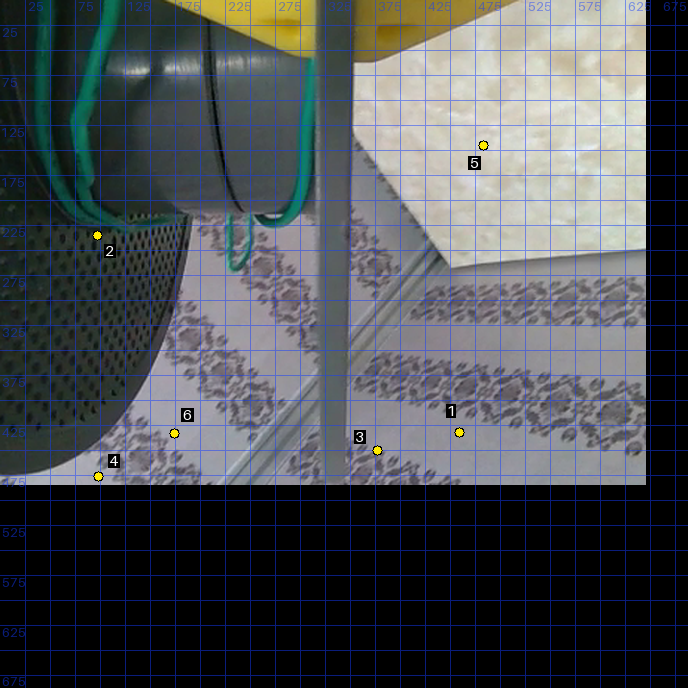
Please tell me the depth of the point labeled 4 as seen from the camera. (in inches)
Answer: 26.2
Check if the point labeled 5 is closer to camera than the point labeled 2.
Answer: no
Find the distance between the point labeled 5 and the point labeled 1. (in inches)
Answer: 12.3
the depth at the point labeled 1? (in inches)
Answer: 23.0
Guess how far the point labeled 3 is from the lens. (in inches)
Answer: 25.4
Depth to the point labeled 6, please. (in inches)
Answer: 28.0
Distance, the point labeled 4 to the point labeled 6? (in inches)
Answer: 3.7
